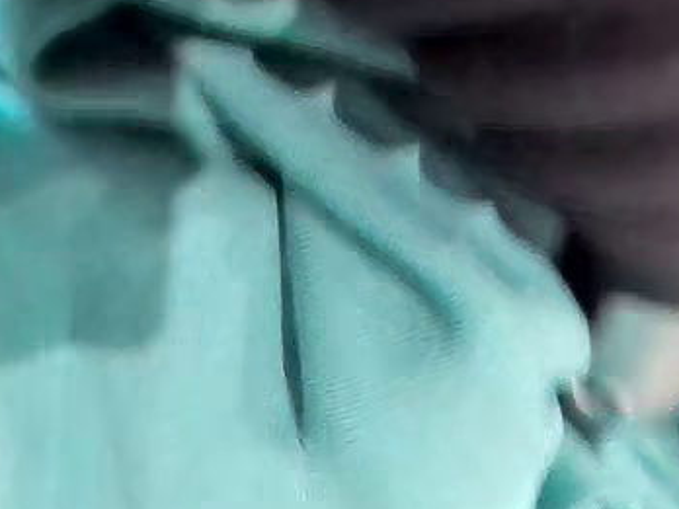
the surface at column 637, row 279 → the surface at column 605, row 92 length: 26 mm
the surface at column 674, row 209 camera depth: 71 mm
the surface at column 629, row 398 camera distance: 92 mm
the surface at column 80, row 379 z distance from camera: 66 mm
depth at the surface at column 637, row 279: 80 mm
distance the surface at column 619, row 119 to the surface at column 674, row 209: 13 mm
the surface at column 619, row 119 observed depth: 71 mm
